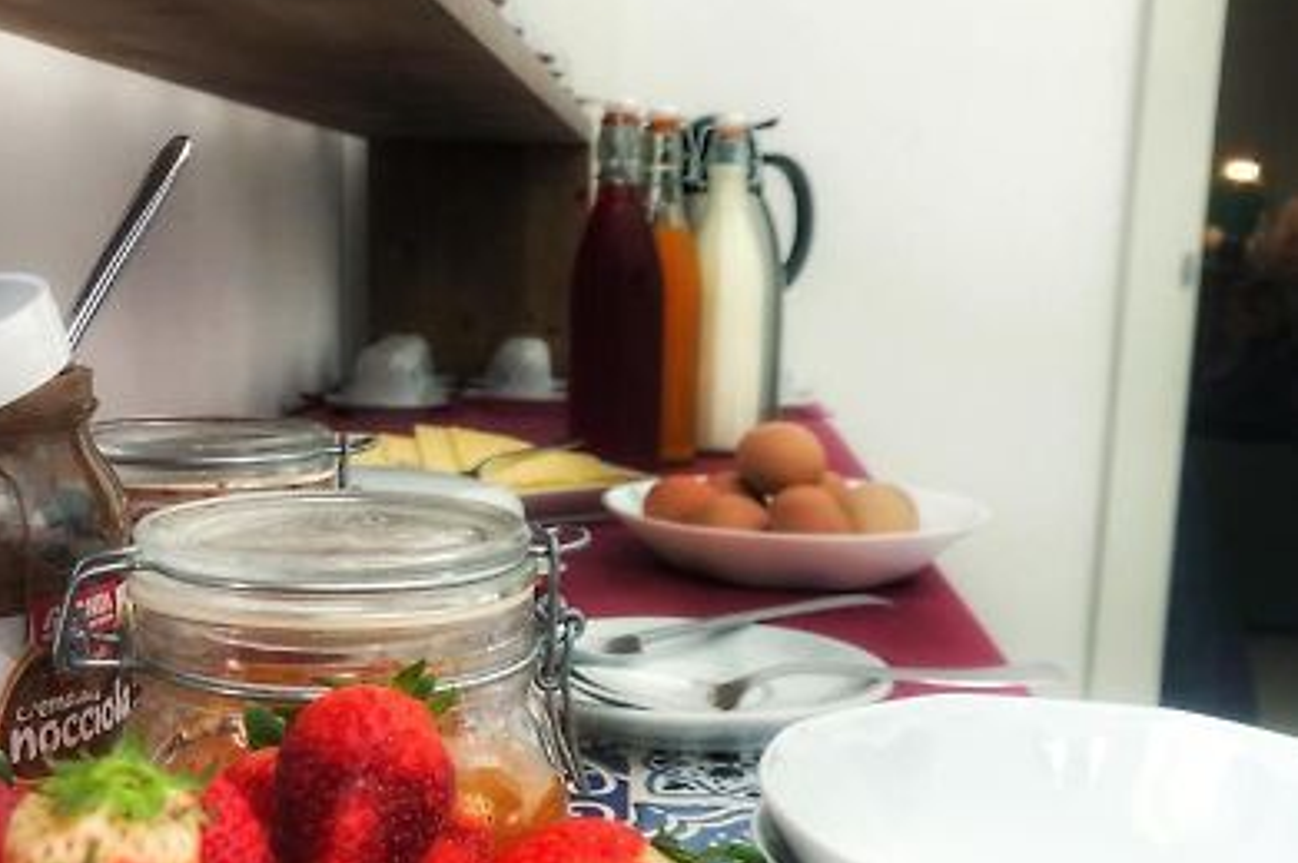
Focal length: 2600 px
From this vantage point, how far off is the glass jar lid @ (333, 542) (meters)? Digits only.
0.74
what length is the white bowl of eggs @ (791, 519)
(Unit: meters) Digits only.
0.20
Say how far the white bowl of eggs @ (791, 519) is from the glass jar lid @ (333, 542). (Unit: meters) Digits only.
0.64
